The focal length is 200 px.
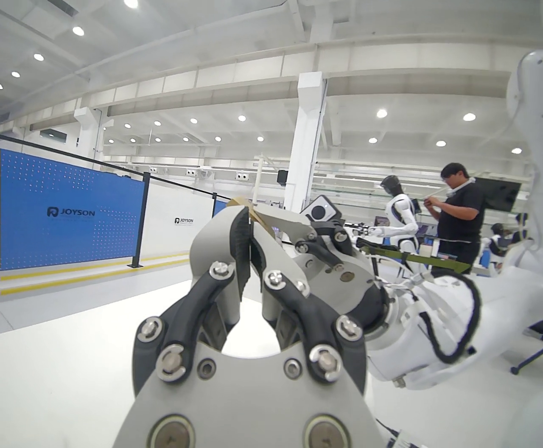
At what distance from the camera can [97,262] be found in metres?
2.09

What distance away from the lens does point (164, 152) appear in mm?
7323

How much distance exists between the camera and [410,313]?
7.11 inches

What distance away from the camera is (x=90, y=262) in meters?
2.03

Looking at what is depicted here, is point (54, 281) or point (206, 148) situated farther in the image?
point (206, 148)

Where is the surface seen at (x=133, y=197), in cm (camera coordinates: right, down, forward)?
(-145.2, -33.6, 234.4)

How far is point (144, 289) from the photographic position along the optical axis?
6.304ft

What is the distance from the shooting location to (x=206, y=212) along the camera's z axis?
11.927 feet

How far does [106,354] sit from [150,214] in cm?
255.7

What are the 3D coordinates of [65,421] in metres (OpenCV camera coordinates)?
(-0.232, 0.235, 0.208)

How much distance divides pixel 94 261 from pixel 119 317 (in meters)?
2.14

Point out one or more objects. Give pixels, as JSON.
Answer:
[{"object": "lock", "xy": [260, 219]}]

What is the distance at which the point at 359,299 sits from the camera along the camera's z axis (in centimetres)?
17.5

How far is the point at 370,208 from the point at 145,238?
6100mm

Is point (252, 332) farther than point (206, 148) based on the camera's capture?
No

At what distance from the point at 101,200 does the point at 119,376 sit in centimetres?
227.6

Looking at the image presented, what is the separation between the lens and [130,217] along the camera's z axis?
2355 mm

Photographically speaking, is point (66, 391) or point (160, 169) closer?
point (66, 391)
